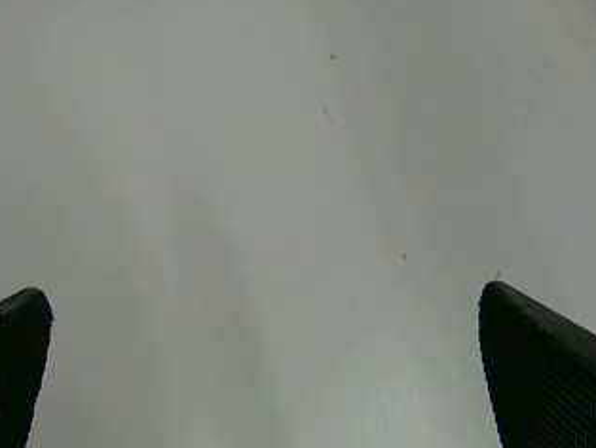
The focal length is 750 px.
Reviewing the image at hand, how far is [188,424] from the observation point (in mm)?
355

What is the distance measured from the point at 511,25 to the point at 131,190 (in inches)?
12.91

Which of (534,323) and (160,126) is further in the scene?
(160,126)

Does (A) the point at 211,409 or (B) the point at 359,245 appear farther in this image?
(B) the point at 359,245

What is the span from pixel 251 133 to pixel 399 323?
137mm

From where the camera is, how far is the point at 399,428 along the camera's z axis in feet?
1.314

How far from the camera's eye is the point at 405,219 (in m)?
0.452

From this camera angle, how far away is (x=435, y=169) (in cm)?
47.7

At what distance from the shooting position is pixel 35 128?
1.235 ft

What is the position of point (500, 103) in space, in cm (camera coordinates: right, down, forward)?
(14.0, -8.4, 52.3)

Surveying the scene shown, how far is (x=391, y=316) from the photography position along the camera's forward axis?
0.423 meters

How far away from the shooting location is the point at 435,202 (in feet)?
1.530

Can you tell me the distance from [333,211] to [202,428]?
145 mm

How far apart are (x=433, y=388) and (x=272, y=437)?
0.101m

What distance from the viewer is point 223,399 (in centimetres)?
36.6

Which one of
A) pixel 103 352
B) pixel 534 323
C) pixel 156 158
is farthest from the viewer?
pixel 156 158

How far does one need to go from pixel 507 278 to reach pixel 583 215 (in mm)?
89

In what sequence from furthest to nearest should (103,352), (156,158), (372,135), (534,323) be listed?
(372,135) > (156,158) > (103,352) > (534,323)

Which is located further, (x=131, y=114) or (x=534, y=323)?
(x=131, y=114)

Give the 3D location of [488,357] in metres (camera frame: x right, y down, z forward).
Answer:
(0.036, 0.025, 0.144)

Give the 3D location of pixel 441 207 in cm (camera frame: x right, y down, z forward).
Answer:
(8.8, -1.0, 46.7)

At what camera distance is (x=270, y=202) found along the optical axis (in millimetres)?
418

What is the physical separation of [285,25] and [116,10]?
108 millimetres
